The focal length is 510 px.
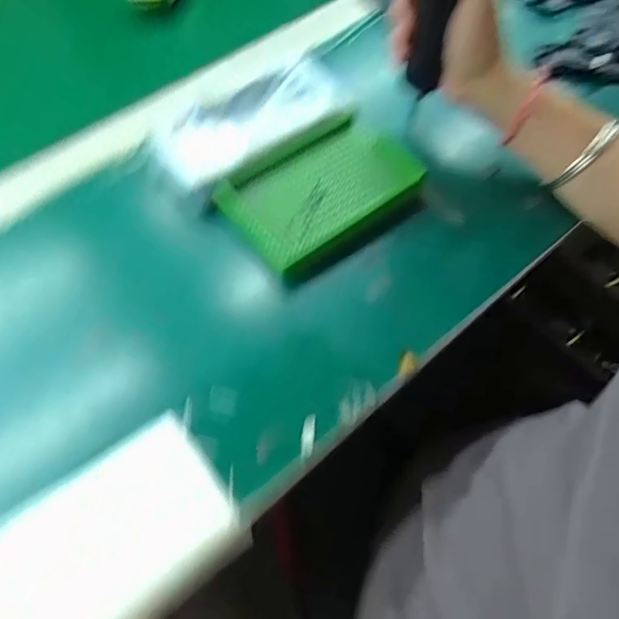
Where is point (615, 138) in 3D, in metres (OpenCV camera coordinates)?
(0.220, -0.123, 0.364)

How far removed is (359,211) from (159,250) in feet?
1.534

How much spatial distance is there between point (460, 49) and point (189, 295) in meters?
0.561

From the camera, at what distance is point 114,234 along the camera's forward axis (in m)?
0.761

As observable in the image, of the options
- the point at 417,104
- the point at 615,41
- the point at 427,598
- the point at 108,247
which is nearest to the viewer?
the point at 427,598

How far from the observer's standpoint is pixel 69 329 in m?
0.832

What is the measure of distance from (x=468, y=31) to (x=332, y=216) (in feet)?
0.509

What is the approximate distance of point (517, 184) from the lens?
0.407 metres

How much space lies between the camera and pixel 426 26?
1.342 feet

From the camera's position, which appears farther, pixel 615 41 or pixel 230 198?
pixel 615 41

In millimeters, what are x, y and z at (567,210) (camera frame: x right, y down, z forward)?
(200, -77, 393)

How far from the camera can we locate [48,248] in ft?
2.541

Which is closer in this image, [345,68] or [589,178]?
[589,178]

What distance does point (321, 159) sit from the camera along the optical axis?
0.410 m

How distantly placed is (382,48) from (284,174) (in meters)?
0.224

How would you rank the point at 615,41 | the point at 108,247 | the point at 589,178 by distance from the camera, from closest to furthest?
the point at 589,178, the point at 615,41, the point at 108,247

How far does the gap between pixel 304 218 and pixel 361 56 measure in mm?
243

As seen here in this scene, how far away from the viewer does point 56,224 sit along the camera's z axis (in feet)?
2.476

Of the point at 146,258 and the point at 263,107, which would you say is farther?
the point at 146,258

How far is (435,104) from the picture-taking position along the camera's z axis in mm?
414

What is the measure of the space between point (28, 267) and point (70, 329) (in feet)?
0.387

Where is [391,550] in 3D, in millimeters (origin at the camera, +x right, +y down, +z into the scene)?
(62, 181, 382)

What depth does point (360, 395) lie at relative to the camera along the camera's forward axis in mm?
337
